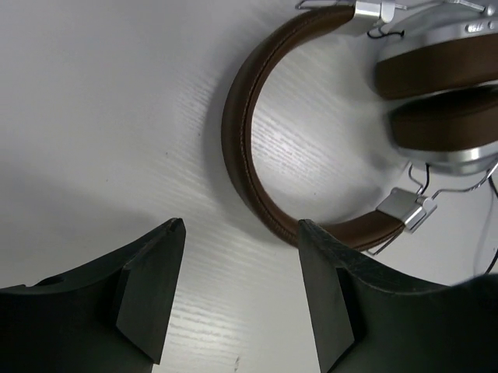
Question: If this image loads line by line from the top down, which of the headphones at (x=443, y=54) or the brown headband at (x=367, y=231) appears on screen first?
Answer: the headphones

Question: Which way, left or right, should the headphones at (x=443, y=54) be pushed, as seen from the camera, to bring it to the middle of the picture?
Answer: left

Question: Is the strip of image to the left of the headphones at (x=443, y=54) narrower than the strip to its right?
Answer: no

